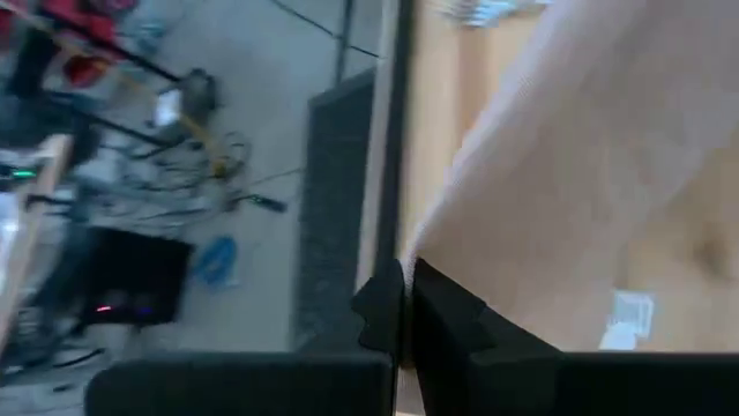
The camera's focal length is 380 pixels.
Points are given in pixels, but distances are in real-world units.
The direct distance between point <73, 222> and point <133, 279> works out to 0.44 m.
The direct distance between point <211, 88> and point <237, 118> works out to 0.53 m.
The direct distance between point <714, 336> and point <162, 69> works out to 3.31 m.
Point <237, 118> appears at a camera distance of 2.31 m.
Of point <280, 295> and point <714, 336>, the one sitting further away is point <280, 295>.
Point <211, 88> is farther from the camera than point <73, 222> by 0.64 m.
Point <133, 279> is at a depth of 2.01 m.
